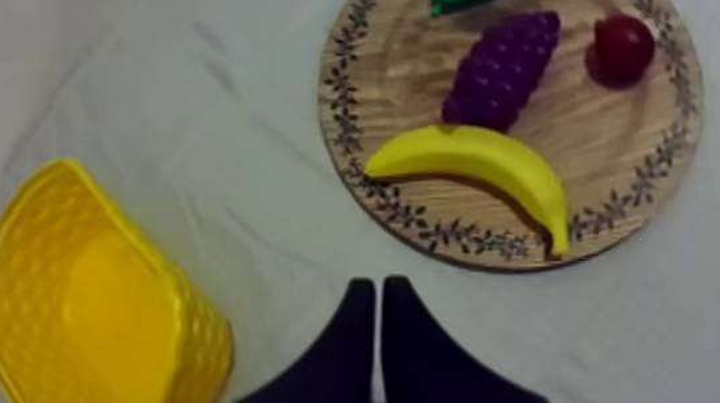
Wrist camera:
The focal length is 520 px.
I want the one farther from the camera, pixel <708, 294> or pixel <366, 35>.
Pixel <366, 35>.
Give me the range from the camera to pixel <662, 182>. Measure in mm.
341 millimeters.
What's the depth to pixel <217, 375> (mm)?
375 millimeters.
Okay, pixel <96, 271> versus pixel <538, 274>: which one's closer to the camera?
Pixel <538, 274>.
